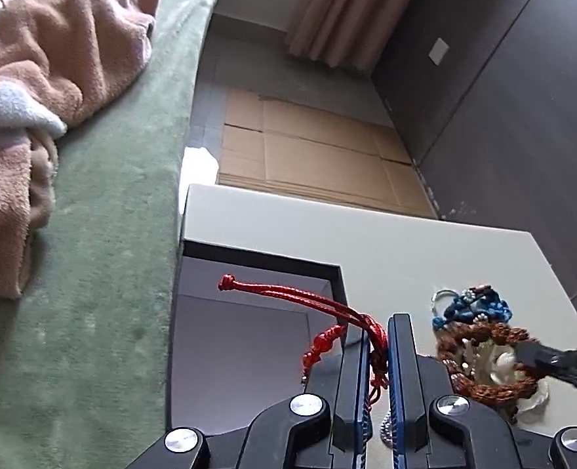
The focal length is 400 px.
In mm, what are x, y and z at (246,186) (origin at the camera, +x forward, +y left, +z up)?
(1052, 112, 123)

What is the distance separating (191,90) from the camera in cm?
48.1

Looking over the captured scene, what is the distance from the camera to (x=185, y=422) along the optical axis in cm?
21.4

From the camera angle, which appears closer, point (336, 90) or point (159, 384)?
point (159, 384)

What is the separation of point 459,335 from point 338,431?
280 mm

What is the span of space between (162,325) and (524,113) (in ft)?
3.349

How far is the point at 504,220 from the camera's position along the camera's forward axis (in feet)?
3.104

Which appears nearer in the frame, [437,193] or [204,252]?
[204,252]

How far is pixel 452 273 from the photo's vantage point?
38.3 cm

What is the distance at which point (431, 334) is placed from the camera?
0.323m

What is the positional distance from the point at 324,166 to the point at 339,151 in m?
0.120

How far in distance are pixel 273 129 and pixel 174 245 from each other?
3.355ft

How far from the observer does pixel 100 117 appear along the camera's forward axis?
1.207 ft

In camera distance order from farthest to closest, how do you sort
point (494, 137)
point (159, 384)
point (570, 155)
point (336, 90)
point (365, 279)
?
1. point (336, 90)
2. point (494, 137)
3. point (570, 155)
4. point (365, 279)
5. point (159, 384)

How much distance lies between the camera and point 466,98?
1138 mm

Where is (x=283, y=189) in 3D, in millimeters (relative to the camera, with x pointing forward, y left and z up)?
(1093, 14, 121)

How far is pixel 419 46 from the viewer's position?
4.681ft

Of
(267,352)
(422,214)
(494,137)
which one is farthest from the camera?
(422,214)

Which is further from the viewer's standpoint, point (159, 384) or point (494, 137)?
point (494, 137)

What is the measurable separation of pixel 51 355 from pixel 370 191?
1.087 metres

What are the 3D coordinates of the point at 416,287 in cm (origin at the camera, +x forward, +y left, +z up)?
(35.5, -11.6, -5.0)

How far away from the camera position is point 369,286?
0.340 m

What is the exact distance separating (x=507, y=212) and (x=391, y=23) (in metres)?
1.053
